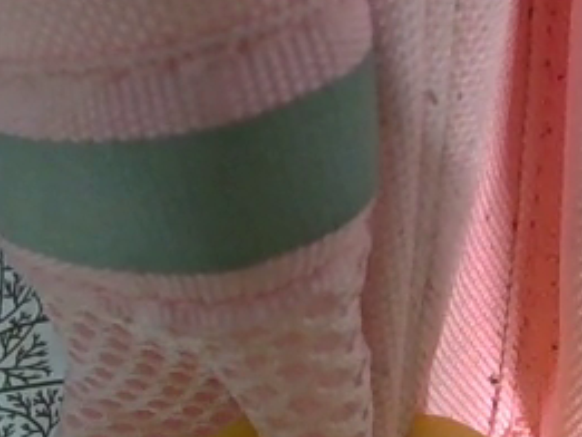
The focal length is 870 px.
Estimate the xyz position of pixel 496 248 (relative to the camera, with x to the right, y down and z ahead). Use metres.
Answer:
(0.024, 0.003, 0.103)

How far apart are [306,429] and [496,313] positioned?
0.045m

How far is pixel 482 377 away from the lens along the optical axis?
0.349 ft

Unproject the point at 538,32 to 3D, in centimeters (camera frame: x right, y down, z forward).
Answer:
(2.8, -2.1, 9.7)

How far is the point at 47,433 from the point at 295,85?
0.371 feet

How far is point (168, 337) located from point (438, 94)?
32 mm

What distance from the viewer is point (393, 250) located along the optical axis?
0.073 metres

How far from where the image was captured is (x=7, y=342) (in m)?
0.143

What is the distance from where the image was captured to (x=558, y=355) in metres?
0.108

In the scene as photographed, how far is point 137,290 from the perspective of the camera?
0.201 ft

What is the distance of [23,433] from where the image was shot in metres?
0.151

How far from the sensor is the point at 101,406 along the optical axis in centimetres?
7.7

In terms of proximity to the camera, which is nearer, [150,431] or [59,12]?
[59,12]

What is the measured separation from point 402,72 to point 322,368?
0.024 meters

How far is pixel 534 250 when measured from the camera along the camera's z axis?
0.104 m

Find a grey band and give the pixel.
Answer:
(181, 195)

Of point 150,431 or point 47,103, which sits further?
point 150,431
